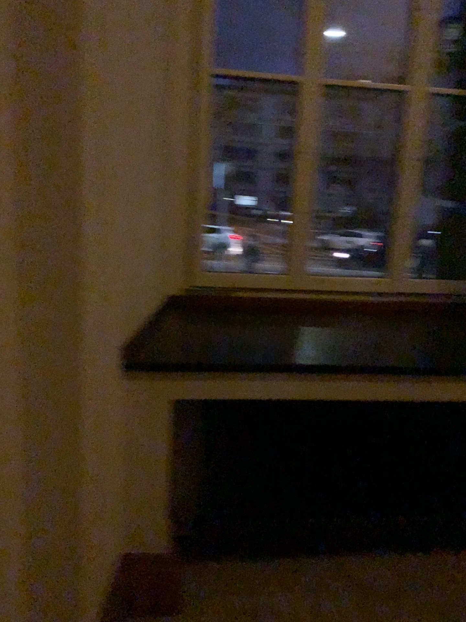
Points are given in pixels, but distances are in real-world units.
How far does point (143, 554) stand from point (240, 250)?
1.47 metres

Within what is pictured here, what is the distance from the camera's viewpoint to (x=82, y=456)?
1.44 metres

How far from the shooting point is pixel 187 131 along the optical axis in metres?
2.52

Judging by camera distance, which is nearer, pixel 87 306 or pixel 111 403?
pixel 87 306

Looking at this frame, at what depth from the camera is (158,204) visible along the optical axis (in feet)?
8.03

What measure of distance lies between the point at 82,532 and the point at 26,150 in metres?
1.04

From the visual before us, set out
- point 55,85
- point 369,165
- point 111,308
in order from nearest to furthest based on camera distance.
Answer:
point 55,85 < point 111,308 < point 369,165

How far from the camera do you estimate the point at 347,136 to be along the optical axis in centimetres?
266

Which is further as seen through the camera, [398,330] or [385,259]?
[385,259]

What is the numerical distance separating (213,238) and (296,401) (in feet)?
3.49

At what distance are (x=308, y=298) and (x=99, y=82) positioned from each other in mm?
1671

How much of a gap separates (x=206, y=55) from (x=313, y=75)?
0.54 meters

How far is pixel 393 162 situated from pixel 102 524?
2179 mm

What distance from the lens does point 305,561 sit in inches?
82.6

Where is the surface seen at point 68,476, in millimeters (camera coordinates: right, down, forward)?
(-430, 450, 1350)

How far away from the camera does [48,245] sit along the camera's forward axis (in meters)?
1.17

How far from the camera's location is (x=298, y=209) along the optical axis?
2654mm

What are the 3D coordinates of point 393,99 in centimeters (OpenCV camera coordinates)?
(82, -104, 262)

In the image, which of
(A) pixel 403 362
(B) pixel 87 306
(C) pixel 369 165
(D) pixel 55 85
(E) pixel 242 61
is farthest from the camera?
(C) pixel 369 165

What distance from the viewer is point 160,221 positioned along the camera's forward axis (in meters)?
2.48

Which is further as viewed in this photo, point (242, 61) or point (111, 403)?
point (242, 61)

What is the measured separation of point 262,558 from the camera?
2096 millimetres

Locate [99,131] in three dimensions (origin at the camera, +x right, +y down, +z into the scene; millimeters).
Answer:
(-337, -439, 1310)
